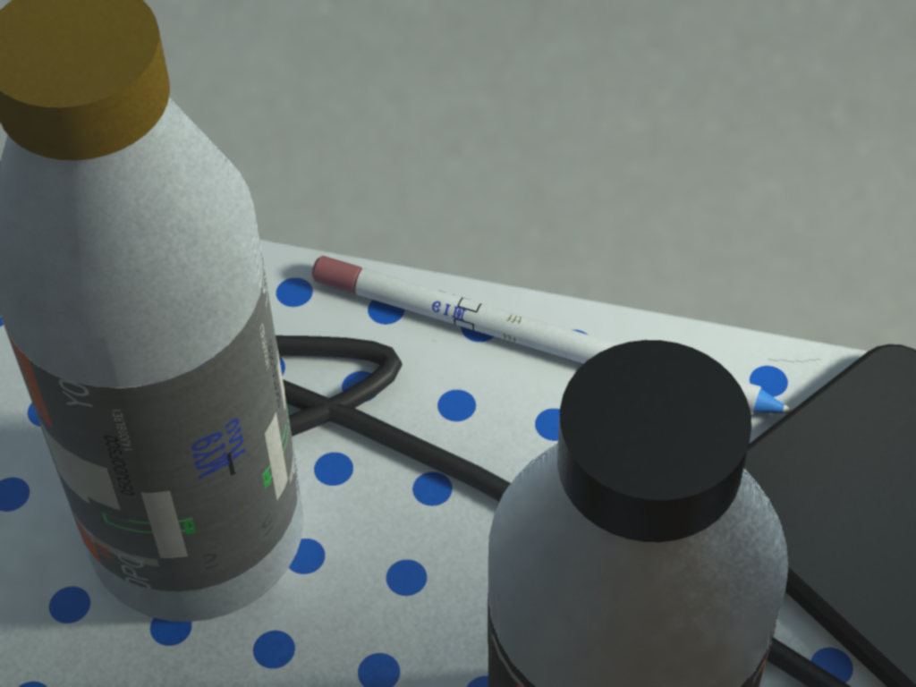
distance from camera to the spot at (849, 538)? 42.5 centimetres.
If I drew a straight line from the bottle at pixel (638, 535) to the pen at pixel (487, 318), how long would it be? 18.2 centimetres.
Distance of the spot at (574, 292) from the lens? 146.2 centimetres.
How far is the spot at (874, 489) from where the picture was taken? 43.3 centimetres.
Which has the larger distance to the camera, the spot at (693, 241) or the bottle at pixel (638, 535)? The spot at (693, 241).
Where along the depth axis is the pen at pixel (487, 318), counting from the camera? 46.5 centimetres.
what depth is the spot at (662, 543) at 29.3 centimetres.
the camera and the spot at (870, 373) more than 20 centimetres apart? Yes.
